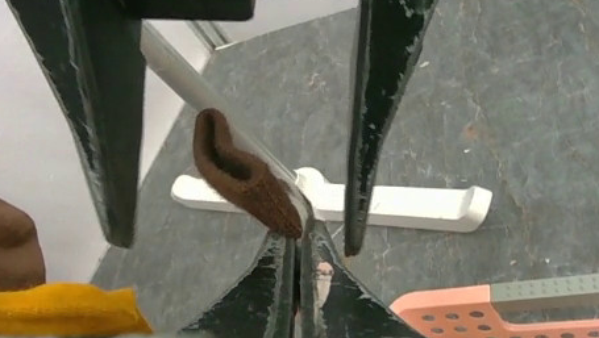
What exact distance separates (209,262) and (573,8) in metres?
0.45

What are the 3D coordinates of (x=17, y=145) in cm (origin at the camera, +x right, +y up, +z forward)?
(-32.4, 2.7, 65.5)

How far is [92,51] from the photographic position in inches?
5.57

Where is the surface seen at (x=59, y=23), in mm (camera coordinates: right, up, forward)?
(-56, 34, 134)

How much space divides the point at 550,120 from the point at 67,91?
0.44 meters

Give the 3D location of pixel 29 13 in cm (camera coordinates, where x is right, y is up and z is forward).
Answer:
(-6.3, 3.6, 13.2)

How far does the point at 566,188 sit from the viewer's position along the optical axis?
434mm

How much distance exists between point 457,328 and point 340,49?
1.482 feet

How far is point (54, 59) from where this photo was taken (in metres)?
0.14

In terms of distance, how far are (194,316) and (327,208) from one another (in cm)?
16.8

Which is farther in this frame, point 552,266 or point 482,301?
point 552,266

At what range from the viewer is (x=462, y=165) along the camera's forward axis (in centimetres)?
50.2

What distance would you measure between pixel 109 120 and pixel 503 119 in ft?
1.41

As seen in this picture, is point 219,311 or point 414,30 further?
point 414,30

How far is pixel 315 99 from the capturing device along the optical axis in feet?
2.23

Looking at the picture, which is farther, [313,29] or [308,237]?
[313,29]

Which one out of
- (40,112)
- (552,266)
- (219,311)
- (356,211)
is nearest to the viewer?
(219,311)

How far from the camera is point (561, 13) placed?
0.56 metres

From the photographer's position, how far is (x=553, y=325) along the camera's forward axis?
32.7 centimetres

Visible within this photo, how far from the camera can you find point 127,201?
0.551 ft

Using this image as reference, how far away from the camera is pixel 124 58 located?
0.531ft

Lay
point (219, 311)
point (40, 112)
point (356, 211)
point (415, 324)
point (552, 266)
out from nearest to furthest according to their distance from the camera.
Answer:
point (219, 311)
point (356, 211)
point (415, 324)
point (552, 266)
point (40, 112)
